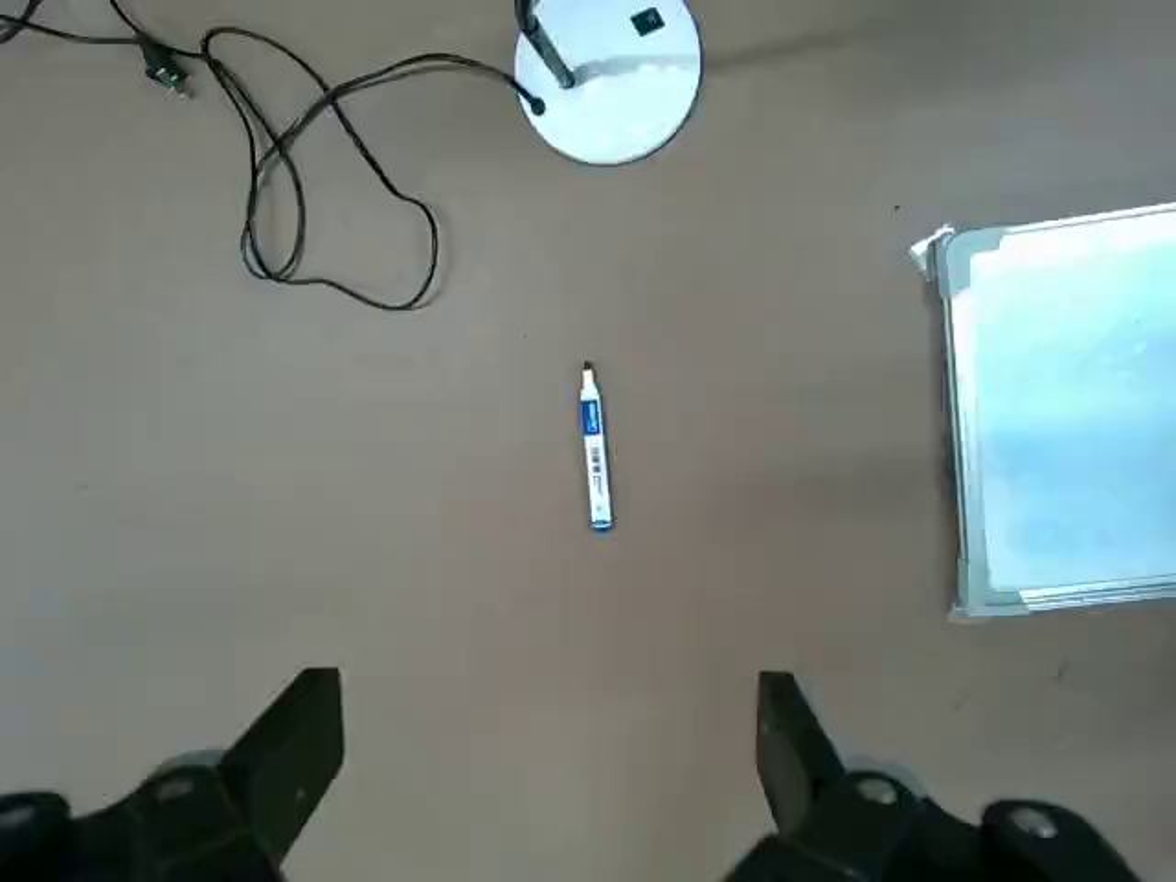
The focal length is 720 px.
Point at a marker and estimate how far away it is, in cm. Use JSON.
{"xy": [592, 452], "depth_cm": 57.2}
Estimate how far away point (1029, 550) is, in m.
0.547
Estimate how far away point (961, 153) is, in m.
0.524
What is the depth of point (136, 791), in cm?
9.5
